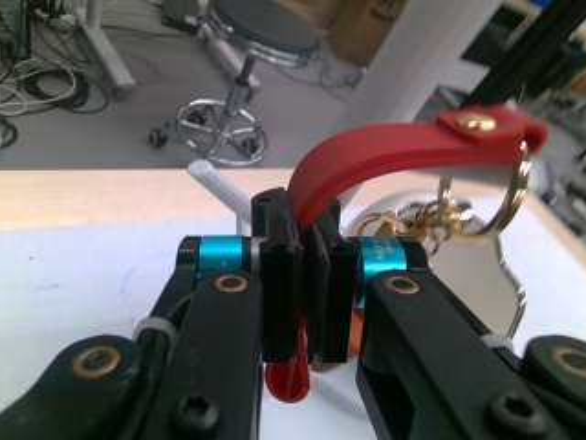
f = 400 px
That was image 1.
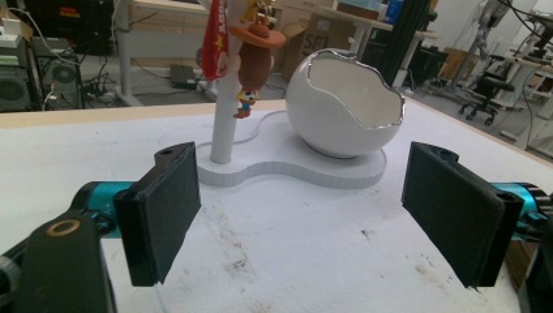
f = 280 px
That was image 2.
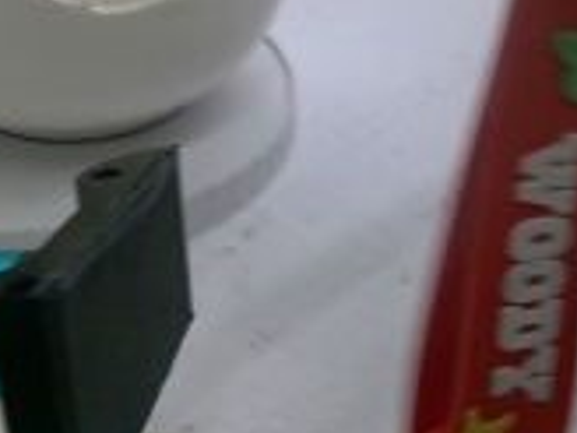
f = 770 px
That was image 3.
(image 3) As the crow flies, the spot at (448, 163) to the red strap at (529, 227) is 0.17 meters.
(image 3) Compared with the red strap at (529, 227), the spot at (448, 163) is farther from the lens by 0.17 meters.
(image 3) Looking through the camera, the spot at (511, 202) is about 0.10 meters away.
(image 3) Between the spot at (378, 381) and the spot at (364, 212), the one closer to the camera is the spot at (378, 381).
